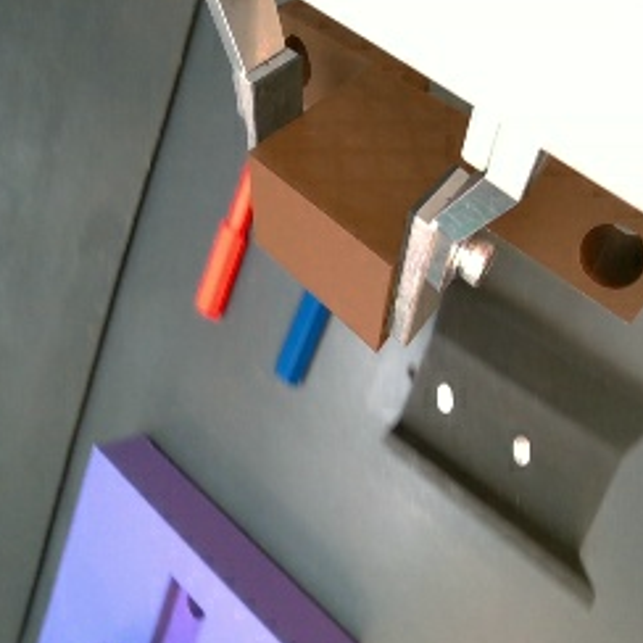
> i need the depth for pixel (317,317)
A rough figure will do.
30cm
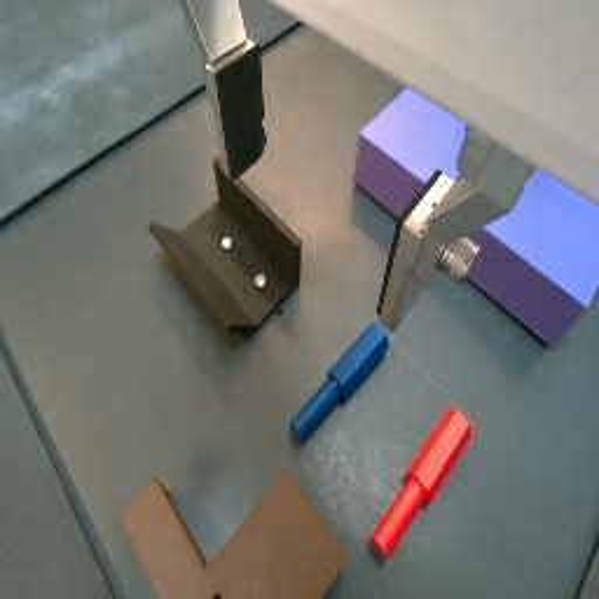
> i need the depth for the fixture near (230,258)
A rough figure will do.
36cm
